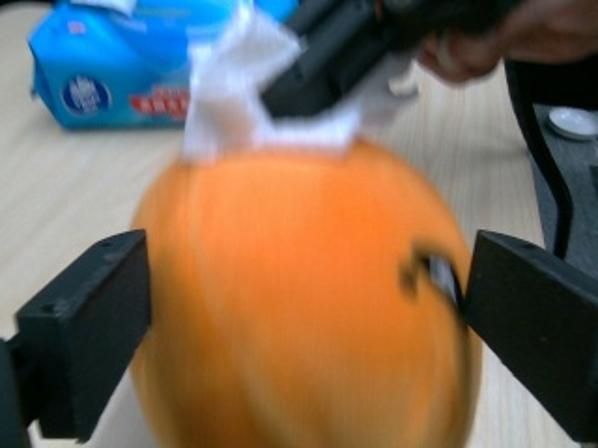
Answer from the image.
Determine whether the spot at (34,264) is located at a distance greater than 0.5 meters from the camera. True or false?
False

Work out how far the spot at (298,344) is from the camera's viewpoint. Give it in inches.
3.7 inches

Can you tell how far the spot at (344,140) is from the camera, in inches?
5.0 inches

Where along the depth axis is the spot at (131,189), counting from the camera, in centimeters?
26.1 centimeters

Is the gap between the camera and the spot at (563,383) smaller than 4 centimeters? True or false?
False

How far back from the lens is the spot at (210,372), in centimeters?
9.5 centimeters

